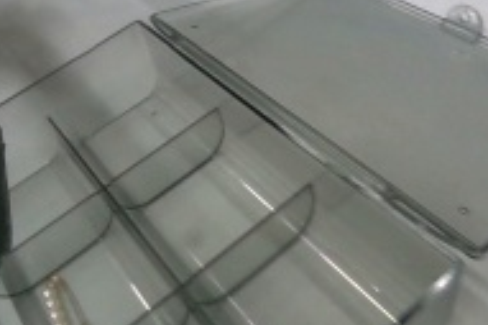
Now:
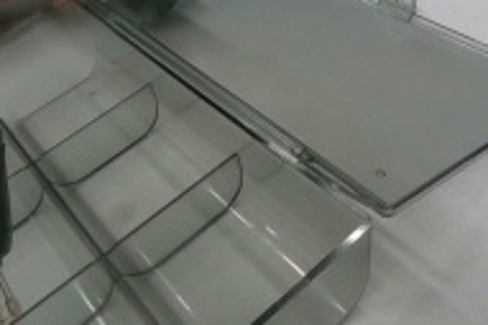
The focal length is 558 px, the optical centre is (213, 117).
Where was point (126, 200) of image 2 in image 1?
[195, 225]
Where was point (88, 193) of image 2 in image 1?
[156, 216]
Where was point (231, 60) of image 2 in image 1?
[292, 81]
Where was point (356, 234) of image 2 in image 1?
[444, 278]
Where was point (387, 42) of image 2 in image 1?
[453, 64]
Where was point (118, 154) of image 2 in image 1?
[184, 177]
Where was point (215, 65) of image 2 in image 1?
[277, 86]
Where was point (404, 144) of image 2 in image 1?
[478, 173]
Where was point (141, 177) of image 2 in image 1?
[209, 202]
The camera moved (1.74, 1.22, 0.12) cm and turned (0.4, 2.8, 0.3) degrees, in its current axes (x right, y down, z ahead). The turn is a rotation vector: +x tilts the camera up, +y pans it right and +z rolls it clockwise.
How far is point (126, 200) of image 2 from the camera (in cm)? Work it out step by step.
In image 1: (195, 225)
Lens distortion: small
Corrected for the turn = (195, 225) rotated by (-0.4, -2.8, -0.3) degrees = (168, 230)
Disparity in x = 168 − 126 = 42 px
Pixels from centre = 168 − 213 = -45 px
Depth = (focal length × move right − pixels from centre × move ahead) ÷ disparity = (558 × 1.74 − (-45) × 0.12) ÷ 42 = (970.92 − (-5.4)) ÷ 42 = 976.32 ÷ 42 = 23.2 cm
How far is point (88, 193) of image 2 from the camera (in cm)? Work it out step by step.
In image 1: (156, 216)
Lens distortion: small
Corrected for the turn = (156, 216) rotated by (-0.4, -2.8, -0.3) degrees = (129, 221)
Disparity in x = 129 − 88 = 41 px
Pixels from centre = 129 − 213 = -84 px
Depth = (focal length × move right − pixels from centre × move ahead) ÷ disparity = (558 × 1.74 − (-84) × 0.12) ÷ 41 = (970.92 − (-10.08)) ÷ 41 = 981 ÷ 41 = 23.9 cm
